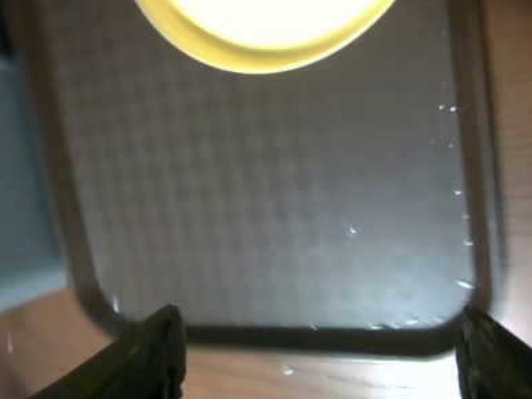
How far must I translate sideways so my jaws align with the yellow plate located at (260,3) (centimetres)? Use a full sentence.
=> To be in line with the yellow plate located at (260,3), the fingertips should slide 3.3 cm to the left.
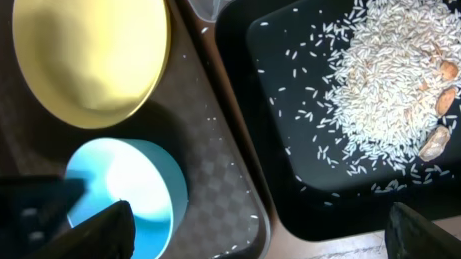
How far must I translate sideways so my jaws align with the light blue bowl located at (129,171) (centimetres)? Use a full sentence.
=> To be in line with the light blue bowl located at (129,171), the fingertips should slide 12.4 cm to the left.
